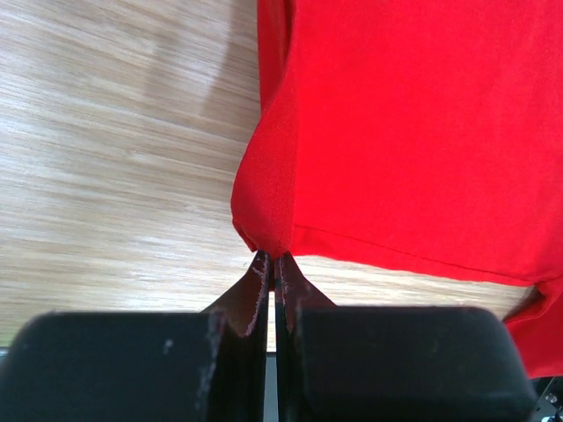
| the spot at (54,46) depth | 14 cm |
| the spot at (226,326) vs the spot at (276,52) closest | the spot at (226,326) |
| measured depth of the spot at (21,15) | 14 cm |
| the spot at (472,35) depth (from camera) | 19 cm |
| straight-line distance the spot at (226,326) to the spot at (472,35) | 22 cm |
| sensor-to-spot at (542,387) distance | 39 cm |
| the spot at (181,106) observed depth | 17 cm |
